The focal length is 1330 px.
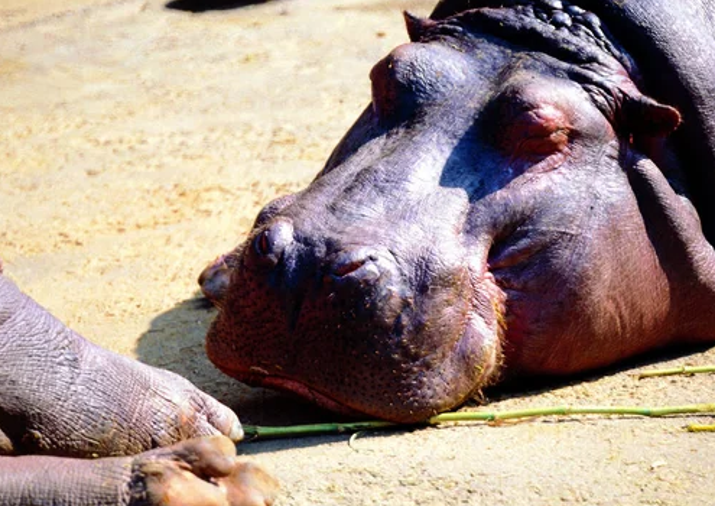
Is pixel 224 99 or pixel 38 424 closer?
pixel 38 424

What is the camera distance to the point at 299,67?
766 cm

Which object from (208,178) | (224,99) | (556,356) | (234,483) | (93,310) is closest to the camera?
(234,483)

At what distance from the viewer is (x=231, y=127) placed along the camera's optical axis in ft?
21.9

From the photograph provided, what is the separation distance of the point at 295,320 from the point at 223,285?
1139mm

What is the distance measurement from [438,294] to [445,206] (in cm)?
26

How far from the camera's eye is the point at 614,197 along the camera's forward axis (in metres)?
3.71

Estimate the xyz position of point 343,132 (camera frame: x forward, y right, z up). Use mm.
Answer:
(6436, -70, 582)

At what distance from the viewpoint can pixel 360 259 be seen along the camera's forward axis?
3361 millimetres

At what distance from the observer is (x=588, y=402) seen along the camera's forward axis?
11.8ft

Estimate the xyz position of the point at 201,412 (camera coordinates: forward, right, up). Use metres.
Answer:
(3.01, -0.35, -0.36)

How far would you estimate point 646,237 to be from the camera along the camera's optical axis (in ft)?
12.4

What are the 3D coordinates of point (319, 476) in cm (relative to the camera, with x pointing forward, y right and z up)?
(309, -9, -52)

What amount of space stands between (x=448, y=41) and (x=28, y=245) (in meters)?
2.19

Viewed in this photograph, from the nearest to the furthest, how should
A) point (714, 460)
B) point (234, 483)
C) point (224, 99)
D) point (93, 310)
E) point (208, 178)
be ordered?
point (234, 483), point (714, 460), point (93, 310), point (208, 178), point (224, 99)

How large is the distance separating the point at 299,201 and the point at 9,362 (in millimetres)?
1114

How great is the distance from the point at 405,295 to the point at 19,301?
992 millimetres

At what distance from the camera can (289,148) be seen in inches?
247

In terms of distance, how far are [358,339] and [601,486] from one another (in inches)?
29.1

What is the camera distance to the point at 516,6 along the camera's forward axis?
4057mm

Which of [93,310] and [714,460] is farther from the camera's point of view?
[93,310]

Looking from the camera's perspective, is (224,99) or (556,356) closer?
(556,356)

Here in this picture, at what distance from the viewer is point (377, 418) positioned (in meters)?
3.47
